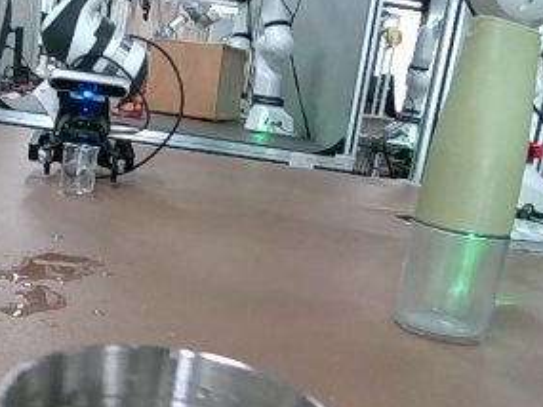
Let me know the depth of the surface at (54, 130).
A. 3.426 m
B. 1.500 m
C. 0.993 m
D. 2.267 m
C
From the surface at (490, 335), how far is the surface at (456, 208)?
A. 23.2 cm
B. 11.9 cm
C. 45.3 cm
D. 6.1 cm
B
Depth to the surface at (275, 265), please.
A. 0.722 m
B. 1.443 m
A
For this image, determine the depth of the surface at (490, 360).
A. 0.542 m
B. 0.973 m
A
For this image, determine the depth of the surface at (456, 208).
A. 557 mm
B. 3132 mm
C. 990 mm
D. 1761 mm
A
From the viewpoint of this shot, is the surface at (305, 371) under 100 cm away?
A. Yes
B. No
A
